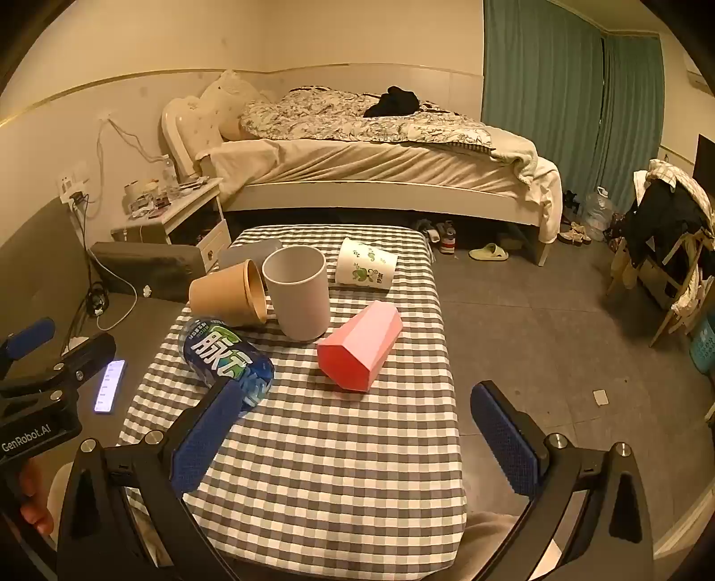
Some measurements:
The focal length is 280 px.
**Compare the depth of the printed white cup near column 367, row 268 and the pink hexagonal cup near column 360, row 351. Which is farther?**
printed white cup

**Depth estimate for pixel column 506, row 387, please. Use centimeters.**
82.1

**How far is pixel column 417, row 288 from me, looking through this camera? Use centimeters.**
41.7

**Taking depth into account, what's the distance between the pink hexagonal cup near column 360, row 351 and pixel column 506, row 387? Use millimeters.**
804

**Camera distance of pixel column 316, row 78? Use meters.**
1.974

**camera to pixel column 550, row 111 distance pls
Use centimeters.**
180.7

